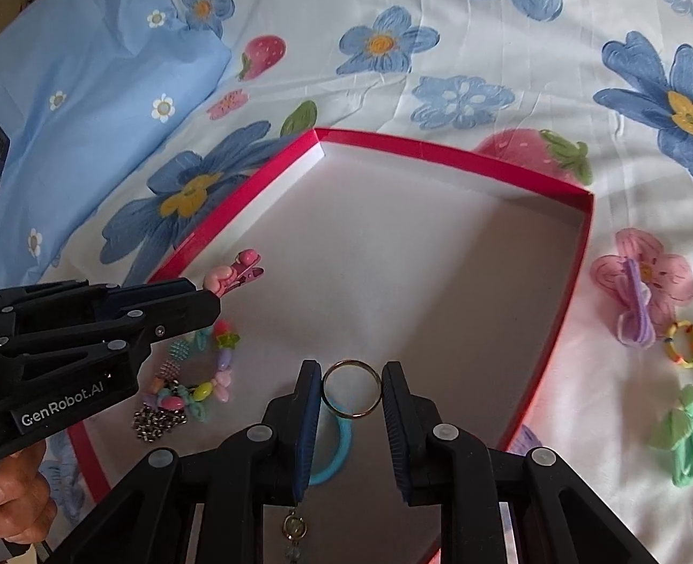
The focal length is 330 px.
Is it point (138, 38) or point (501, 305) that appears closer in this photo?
point (501, 305)

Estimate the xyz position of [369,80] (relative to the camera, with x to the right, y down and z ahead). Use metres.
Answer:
(0.028, -0.248, 0.353)

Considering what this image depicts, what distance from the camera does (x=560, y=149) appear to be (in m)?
0.215

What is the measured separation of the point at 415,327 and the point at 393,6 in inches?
16.94

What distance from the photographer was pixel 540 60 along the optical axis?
10.99 inches

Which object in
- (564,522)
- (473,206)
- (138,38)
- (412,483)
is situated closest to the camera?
(564,522)

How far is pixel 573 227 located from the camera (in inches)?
5.89

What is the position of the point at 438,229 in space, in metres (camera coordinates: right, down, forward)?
(0.052, -0.029, 0.178)

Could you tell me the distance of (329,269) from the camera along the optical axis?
0.183m

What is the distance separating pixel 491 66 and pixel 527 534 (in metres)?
0.421

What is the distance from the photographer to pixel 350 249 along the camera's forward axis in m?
0.187

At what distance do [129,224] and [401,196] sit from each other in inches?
12.47

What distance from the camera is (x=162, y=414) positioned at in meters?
0.149

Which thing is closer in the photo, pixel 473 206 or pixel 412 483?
pixel 412 483

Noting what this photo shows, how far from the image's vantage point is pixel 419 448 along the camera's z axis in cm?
7.1

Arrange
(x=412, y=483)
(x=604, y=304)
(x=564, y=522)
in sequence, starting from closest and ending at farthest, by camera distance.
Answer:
1. (x=564, y=522)
2. (x=412, y=483)
3. (x=604, y=304)

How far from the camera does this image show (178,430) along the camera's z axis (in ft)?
0.479

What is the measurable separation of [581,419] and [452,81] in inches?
13.76

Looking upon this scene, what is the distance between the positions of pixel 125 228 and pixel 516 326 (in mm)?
396

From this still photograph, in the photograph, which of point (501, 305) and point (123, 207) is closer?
point (501, 305)

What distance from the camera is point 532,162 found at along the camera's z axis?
0.716 feet

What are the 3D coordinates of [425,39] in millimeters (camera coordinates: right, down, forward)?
(101, -309, 330)
